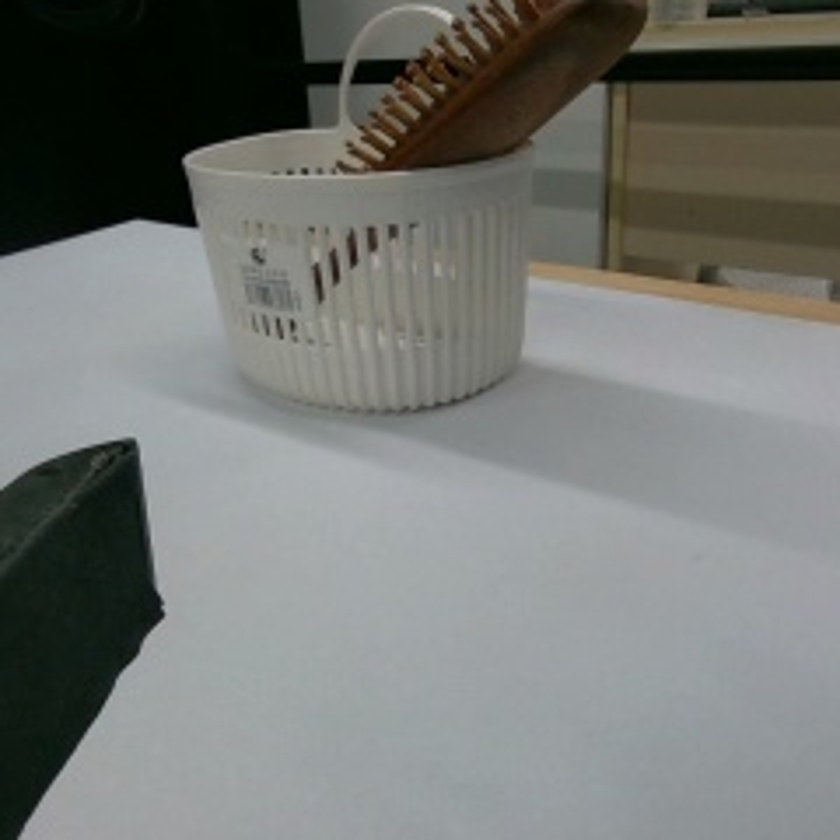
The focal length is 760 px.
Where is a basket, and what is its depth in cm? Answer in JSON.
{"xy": [369, 264], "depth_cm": 29.2}
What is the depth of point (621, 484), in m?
0.27
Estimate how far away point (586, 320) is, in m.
0.41
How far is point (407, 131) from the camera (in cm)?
28.1
